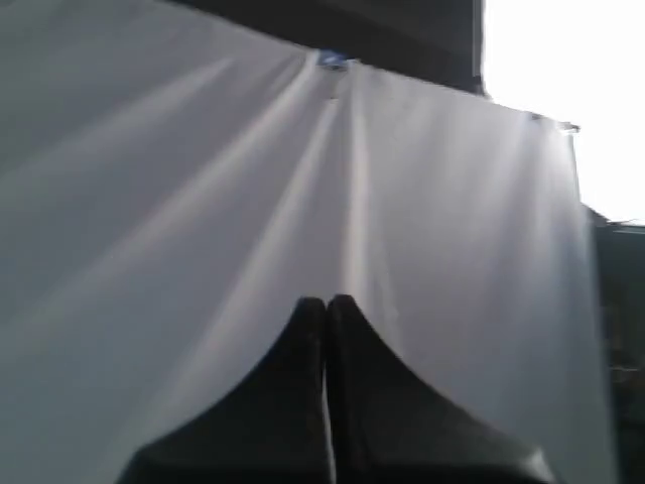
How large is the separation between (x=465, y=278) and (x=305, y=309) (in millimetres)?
807

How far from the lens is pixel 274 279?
70.8 centimetres

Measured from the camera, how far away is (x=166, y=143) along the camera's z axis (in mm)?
662

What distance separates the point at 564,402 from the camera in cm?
91.0

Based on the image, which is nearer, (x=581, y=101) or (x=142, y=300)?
(x=142, y=300)

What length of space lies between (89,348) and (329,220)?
370 mm

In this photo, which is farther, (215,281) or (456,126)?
(456,126)

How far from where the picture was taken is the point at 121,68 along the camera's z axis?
25.86 inches

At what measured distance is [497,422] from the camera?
33.20 inches

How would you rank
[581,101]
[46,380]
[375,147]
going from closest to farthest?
[46,380]
[375,147]
[581,101]

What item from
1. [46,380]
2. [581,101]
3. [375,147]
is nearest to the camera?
[46,380]

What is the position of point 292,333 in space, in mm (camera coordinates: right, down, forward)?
(-6, 24, 107)

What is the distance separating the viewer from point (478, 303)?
0.880 m

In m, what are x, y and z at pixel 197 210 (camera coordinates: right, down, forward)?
(-0.165, -0.013, 0.664)

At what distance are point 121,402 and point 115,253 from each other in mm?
178

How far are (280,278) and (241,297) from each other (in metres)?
0.065

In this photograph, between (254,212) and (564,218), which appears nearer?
(254,212)

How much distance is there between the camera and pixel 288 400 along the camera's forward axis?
3.00 inches

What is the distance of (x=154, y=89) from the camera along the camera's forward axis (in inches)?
26.46

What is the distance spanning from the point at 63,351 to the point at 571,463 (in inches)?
33.66

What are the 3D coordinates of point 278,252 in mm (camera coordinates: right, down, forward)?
(-61, 48, 717)

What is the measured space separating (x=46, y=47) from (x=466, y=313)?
73.9cm

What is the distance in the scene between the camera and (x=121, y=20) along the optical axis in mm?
672
